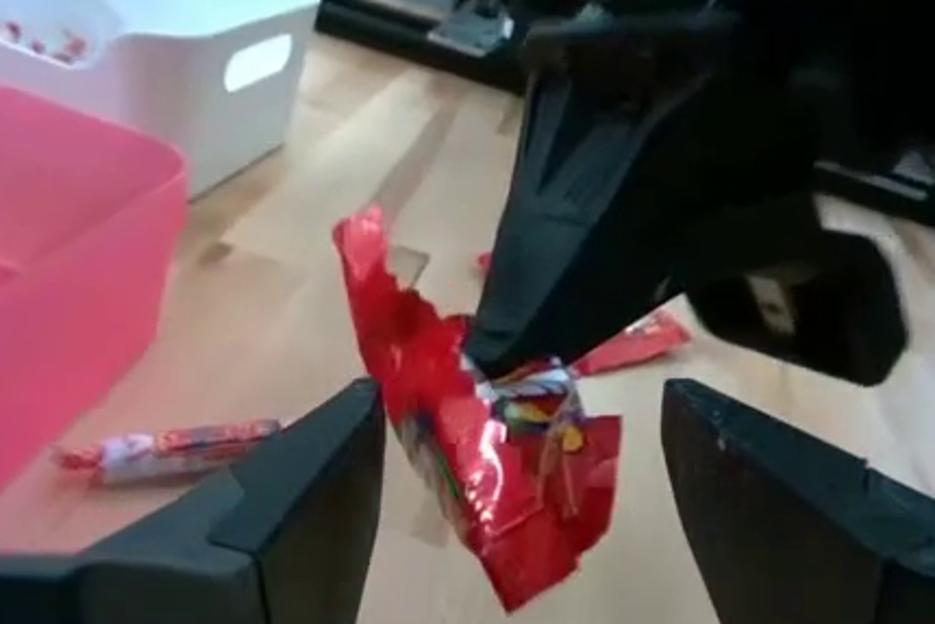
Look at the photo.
1. From the camera's view, compared with the pink basket at (1,205), is the red candy packet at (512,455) right or left?
right
2. Horizontal direction for moving the white basket at (179,9) to the red candy packet? (left/right)
right
3. to bring the pink basket at (1,205) to the red candy packet, closer to camera or farther from camera?
closer
